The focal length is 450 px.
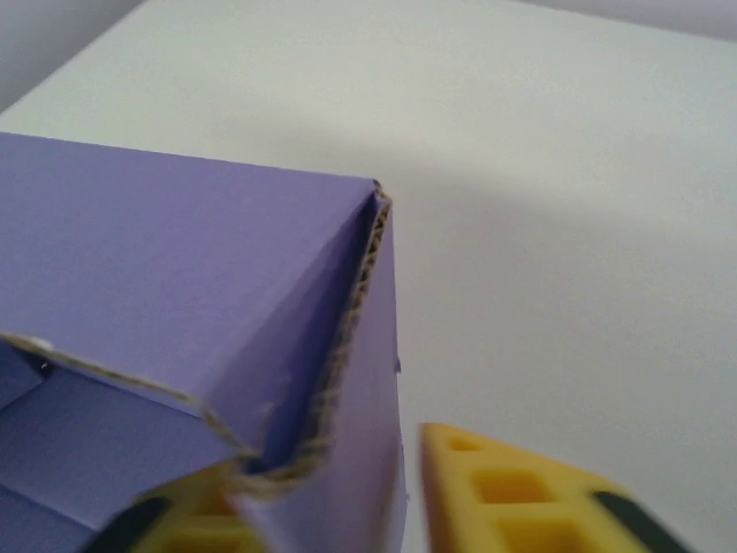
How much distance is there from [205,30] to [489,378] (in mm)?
456

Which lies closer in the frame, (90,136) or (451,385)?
(451,385)

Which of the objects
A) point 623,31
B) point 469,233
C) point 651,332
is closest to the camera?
point 651,332

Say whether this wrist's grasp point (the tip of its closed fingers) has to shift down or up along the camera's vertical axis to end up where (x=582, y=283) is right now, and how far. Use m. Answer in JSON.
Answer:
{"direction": "up", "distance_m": 0.031}

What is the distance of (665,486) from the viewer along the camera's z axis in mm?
205

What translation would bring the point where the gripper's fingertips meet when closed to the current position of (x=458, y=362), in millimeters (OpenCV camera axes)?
(48, 12, 156)

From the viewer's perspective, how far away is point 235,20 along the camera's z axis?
1.544 feet

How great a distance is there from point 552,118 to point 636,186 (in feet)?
0.265

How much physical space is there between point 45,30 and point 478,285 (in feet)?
1.808

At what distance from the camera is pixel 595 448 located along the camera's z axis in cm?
21.7

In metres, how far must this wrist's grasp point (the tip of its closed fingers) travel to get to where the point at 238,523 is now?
0.039

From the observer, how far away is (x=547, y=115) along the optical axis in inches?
13.05

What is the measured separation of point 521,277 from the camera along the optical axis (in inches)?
10.59

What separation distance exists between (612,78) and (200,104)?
34.5cm

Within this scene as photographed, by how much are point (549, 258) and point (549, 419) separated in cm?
9.7

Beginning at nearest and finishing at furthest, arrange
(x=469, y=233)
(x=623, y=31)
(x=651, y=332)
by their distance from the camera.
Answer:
(x=651, y=332)
(x=469, y=233)
(x=623, y=31)

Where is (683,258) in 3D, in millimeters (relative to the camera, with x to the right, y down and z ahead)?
(181, -10, 258)

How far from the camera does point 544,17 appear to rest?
1.256 ft

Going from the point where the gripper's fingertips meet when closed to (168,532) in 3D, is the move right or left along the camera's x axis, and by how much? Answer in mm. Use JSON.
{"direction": "left", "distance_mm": 27}

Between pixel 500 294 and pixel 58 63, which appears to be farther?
pixel 58 63

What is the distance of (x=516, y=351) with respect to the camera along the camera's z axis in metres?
0.247

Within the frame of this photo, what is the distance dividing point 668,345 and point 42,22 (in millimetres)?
653

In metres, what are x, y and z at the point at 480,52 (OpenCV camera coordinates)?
(0.093, -0.190, 0.381)

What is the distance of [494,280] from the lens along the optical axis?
0.889 feet

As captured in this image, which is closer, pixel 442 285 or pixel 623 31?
pixel 442 285

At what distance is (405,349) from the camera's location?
0.848 ft

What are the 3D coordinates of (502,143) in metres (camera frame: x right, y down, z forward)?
(0.095, -0.096, 0.325)
